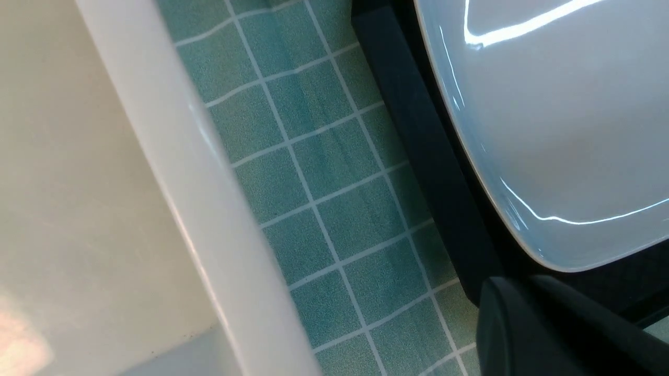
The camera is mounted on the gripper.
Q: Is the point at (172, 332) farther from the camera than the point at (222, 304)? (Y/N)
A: Y
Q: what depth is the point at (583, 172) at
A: ~30.4 cm
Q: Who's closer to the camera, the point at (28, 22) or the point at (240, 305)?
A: The point at (240, 305)
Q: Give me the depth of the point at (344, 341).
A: ~27.5 cm
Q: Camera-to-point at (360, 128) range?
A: ~28.8 cm
